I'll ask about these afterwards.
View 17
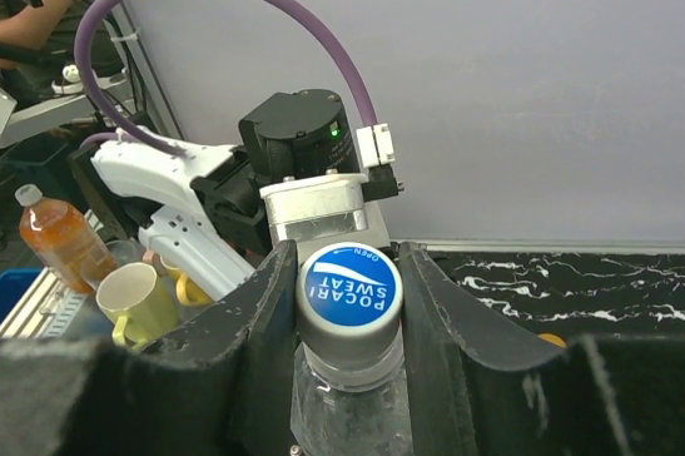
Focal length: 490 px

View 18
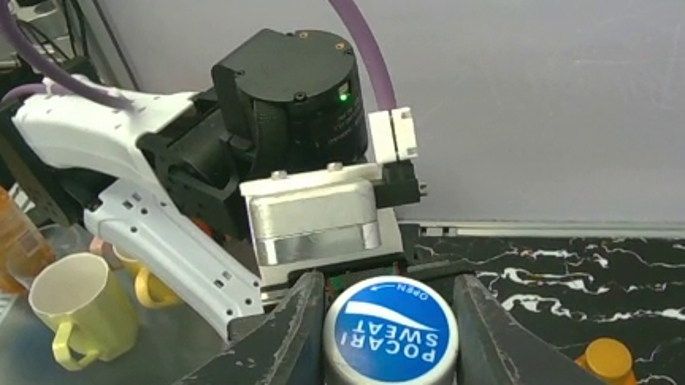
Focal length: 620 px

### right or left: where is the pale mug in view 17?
Left.

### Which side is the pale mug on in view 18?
Left.

